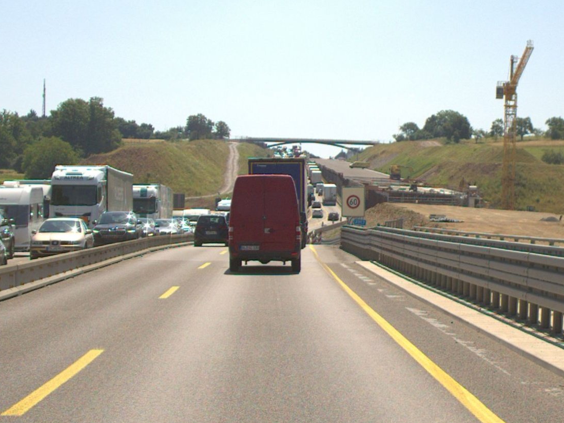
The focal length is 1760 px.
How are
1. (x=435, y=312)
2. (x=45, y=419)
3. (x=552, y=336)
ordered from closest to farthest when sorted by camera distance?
1. (x=45, y=419)
2. (x=552, y=336)
3. (x=435, y=312)

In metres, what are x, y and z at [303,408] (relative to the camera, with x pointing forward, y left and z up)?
(14.26, -0.17, -1.59)

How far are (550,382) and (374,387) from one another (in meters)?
1.86

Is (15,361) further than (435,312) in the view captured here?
No

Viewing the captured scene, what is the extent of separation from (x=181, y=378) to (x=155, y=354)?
272 cm

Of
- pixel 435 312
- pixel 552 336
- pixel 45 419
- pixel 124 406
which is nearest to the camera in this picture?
pixel 45 419

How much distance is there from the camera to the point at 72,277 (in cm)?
3944

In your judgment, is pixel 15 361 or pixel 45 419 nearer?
pixel 45 419

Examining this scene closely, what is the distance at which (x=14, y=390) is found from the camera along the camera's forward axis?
15.5 m

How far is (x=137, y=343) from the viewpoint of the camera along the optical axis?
21190mm

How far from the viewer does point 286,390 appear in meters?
15.7

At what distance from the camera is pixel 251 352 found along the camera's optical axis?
65.4 feet

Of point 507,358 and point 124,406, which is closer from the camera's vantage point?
point 124,406

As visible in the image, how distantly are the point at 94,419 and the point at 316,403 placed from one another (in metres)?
2.18

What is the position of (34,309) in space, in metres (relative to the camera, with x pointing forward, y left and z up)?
(28.28, 3.98, -1.57)

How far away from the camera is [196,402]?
48.2 ft

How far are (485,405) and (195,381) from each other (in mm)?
3088

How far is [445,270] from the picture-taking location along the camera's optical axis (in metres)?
39.2

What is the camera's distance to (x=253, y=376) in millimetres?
17096

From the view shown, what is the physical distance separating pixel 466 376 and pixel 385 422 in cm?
405

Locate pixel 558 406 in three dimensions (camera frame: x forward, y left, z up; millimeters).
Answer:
(14563, -2293, -1609)

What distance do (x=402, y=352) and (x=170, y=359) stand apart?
281 cm

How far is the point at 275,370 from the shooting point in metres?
17.8
